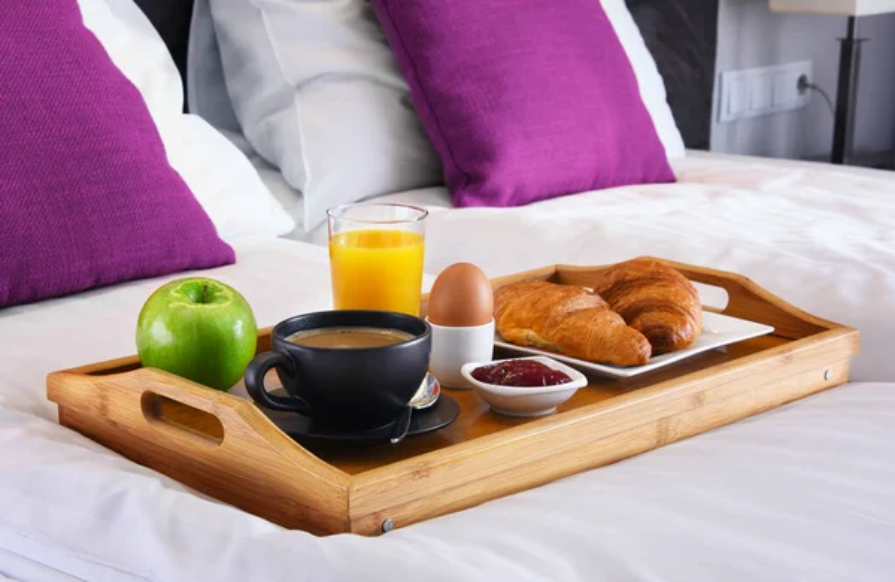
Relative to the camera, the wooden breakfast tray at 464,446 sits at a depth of 1.27 m.
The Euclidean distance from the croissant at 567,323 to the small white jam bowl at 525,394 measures 0.15 m.
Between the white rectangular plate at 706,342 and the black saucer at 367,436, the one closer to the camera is the black saucer.
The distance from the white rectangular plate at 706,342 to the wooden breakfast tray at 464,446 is 0.33 m.
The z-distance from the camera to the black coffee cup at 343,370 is 1.28 m.
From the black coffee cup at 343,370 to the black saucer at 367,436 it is 0.05 m.
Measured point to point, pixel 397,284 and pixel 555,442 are 0.28 m apart.
